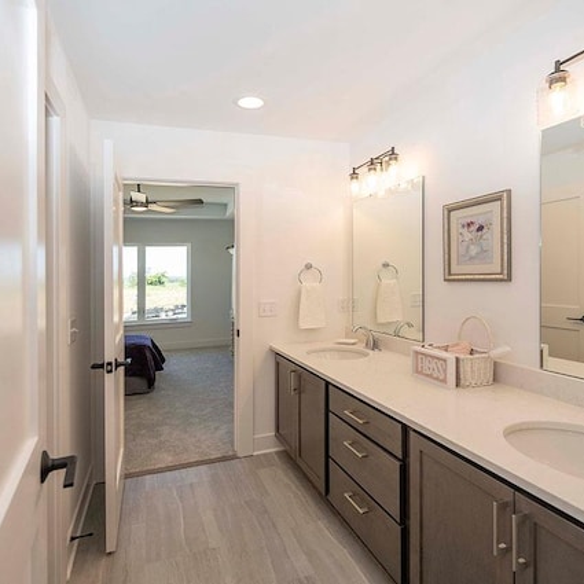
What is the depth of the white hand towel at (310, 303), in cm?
332.4
